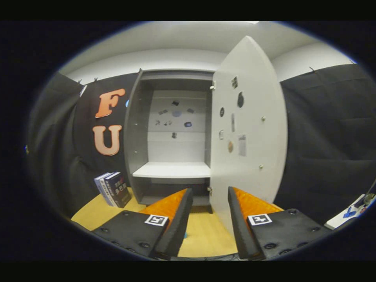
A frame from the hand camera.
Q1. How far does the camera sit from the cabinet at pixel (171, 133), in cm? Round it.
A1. Around 81 centimetres

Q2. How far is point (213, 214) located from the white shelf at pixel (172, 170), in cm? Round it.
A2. Around 36 centimetres

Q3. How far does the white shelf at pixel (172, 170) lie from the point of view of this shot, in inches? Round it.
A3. Around 25 inches

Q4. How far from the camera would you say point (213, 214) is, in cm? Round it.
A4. Around 57 centimetres

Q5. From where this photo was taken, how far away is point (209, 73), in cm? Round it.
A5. Around 61 centimetres

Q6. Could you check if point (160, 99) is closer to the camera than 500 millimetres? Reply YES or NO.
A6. NO

